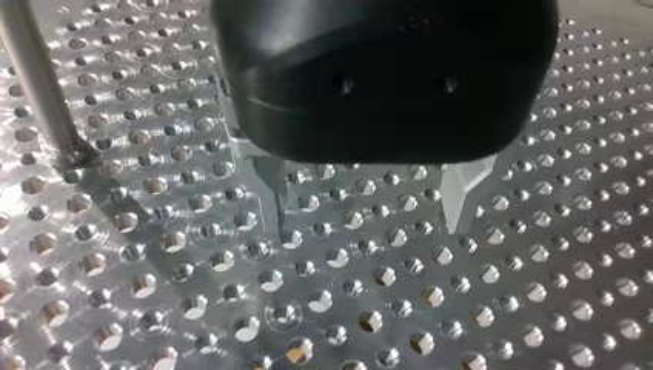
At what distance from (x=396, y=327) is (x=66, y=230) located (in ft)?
0.420

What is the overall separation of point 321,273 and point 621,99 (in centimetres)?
22.6

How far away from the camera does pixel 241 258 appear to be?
0.591 feet

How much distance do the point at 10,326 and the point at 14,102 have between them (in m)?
0.107

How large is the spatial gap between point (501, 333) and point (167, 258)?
129 mm

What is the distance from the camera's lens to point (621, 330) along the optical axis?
0.620ft

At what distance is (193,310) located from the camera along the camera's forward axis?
165mm

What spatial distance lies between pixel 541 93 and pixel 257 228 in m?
0.190

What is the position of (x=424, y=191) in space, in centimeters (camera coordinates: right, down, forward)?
(4.3, -0.4, 21.5)

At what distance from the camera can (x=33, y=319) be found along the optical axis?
154mm

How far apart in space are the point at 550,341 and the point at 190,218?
0.487ft

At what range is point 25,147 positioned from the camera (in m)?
0.194

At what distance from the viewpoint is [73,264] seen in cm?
16.8

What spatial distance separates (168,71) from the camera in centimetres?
23.5

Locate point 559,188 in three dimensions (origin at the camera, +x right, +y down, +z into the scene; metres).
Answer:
(0.112, -0.005, 0.231)

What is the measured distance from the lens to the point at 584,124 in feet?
0.876

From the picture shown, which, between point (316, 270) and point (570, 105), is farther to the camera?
point (570, 105)

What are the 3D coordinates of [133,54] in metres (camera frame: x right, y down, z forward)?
(-0.101, -0.073, 0.238)

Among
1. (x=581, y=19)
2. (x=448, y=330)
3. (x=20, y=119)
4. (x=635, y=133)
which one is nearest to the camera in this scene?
(x=448, y=330)

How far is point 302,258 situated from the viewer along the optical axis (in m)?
0.184

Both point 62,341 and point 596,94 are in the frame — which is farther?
point 596,94

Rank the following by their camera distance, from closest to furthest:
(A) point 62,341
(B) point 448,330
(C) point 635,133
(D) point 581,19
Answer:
(A) point 62,341 < (B) point 448,330 < (C) point 635,133 < (D) point 581,19

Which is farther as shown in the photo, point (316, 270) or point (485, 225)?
point (485, 225)
